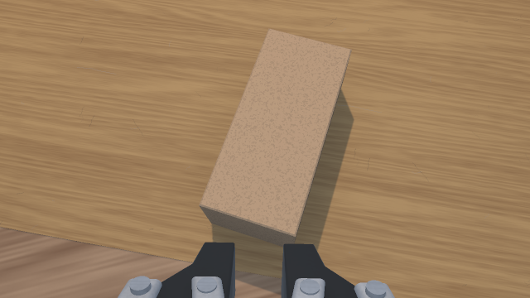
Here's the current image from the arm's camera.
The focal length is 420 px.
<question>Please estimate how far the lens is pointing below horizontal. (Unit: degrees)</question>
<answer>68</answer>
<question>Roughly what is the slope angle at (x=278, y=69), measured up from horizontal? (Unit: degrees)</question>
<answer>0</answer>
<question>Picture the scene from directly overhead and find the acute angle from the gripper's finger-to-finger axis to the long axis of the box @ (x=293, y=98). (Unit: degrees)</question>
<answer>73</answer>
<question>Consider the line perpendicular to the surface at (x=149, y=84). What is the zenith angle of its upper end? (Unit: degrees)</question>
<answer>0</answer>
